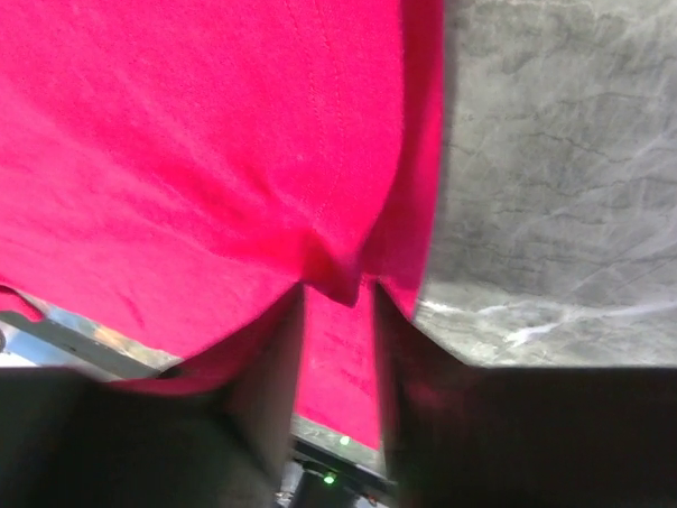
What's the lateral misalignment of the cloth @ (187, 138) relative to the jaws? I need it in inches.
1.9 in left
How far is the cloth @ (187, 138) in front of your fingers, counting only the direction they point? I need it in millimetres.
34 mm
